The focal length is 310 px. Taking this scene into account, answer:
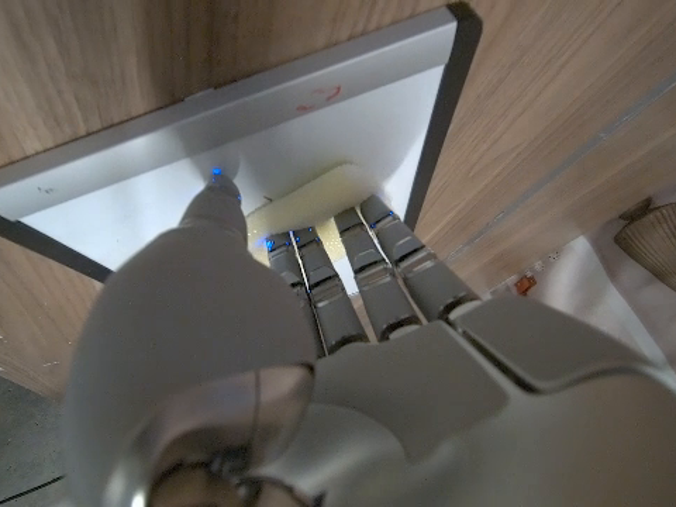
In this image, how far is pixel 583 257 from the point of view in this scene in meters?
0.468

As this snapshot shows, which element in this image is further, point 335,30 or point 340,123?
point 340,123

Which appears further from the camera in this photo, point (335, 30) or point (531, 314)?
point (335, 30)

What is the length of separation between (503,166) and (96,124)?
218 mm

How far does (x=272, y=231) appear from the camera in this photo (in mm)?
142

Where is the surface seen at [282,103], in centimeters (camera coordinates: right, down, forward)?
(-2.1, -5.0, 11.3)

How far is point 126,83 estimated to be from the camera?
95 millimetres

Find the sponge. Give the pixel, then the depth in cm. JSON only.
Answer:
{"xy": [328, 197], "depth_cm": 14.2}

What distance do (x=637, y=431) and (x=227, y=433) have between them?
0.061 meters

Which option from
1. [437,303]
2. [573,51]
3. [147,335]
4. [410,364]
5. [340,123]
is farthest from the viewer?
[573,51]

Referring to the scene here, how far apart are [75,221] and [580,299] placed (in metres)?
0.636

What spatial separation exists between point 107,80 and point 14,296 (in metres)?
0.150

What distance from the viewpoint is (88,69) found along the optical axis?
0.088m

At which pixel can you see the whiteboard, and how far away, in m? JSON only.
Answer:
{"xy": [216, 161], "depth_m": 0.124}

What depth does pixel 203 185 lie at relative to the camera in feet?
0.432

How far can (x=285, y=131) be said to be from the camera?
0.407 feet

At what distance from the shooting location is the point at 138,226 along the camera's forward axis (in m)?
0.139

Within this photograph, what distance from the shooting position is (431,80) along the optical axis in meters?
0.131

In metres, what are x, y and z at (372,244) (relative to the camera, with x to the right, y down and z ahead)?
(0.013, -0.003, 0.124)
